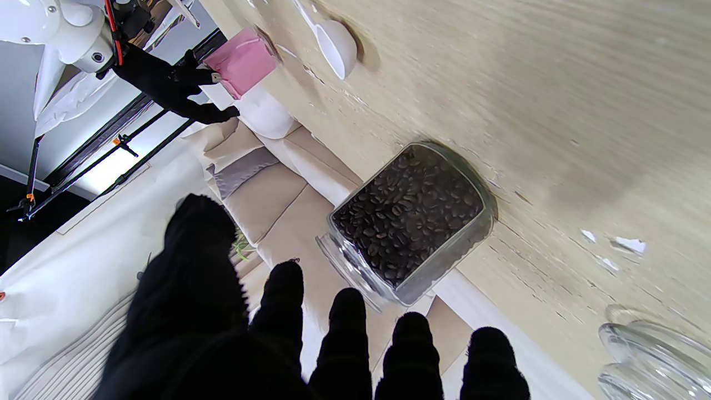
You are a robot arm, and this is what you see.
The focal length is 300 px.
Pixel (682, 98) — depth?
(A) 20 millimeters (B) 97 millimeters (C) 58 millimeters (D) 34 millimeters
(B) 97 millimeters
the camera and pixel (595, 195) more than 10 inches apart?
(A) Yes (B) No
(B) No
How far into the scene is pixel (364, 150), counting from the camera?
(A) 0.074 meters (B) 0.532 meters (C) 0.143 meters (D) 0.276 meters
(B) 0.532 meters
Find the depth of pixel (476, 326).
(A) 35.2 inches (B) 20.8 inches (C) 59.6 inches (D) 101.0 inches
(B) 20.8 inches
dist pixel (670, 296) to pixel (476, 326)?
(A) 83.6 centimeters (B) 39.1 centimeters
(B) 39.1 centimeters
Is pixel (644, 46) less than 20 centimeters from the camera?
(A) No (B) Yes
(B) Yes
